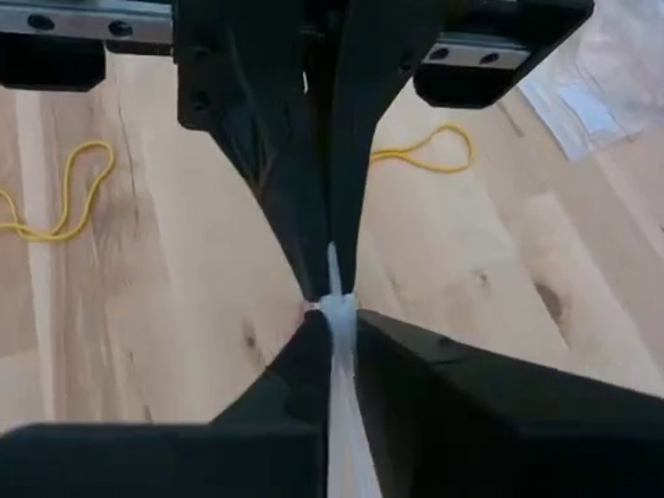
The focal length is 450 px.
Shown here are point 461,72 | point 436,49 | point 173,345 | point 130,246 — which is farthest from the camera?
point 130,246

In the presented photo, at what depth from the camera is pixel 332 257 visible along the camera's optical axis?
0.12 metres

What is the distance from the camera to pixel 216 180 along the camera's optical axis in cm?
31.1

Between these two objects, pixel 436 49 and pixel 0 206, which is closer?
pixel 436 49

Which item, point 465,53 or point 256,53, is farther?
point 465,53

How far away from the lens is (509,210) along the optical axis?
31.7 centimetres

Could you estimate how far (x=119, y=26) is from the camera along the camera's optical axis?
0.12 meters

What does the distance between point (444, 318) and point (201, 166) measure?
0.639 feet

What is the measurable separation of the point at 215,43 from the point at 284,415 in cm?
9.7

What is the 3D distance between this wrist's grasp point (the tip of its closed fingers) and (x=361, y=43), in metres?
0.07

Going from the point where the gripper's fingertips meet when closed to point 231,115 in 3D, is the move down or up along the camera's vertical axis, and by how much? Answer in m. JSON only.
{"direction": "up", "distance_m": 0.061}

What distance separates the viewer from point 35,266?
278 mm

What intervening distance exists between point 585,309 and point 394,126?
0.578ft

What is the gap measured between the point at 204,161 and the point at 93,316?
0.13m

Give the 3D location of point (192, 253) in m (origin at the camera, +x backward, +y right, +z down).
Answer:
(-0.289, -0.092, 0.003)

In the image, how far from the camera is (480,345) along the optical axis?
0.28 metres

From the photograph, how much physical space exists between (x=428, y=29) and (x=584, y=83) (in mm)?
300

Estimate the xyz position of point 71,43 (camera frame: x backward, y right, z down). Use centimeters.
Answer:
(-13.8, -8.5, -6.7)

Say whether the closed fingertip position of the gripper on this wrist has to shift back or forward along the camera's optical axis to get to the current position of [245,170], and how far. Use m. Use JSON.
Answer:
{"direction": "forward", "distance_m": 0.030}

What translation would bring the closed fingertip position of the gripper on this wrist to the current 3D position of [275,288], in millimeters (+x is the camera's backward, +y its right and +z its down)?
(-175, -37, 6)

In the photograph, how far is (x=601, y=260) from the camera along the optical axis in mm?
307

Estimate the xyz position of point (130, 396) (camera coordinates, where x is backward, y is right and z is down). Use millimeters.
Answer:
(-253, -119, 87)

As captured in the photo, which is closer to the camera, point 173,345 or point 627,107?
point 173,345

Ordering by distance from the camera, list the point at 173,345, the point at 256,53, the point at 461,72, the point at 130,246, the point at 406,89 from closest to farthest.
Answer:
the point at 256,53
the point at 461,72
the point at 173,345
the point at 130,246
the point at 406,89

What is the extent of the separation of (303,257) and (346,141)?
33mm

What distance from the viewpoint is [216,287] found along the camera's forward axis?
28.2 cm

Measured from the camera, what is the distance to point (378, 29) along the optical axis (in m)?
0.12
